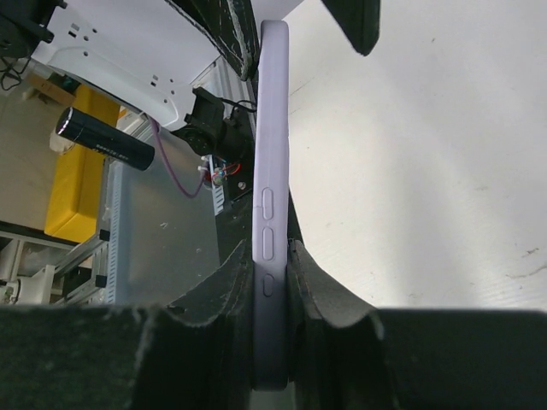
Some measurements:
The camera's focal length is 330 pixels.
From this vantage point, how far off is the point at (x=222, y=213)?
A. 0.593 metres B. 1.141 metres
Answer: A
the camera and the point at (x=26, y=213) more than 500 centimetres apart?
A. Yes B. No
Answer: B
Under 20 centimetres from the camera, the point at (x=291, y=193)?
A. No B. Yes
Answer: A
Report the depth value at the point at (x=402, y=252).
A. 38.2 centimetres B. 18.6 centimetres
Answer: A
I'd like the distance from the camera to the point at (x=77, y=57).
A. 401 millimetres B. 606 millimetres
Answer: A
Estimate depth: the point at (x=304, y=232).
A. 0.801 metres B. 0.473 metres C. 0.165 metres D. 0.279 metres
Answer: B
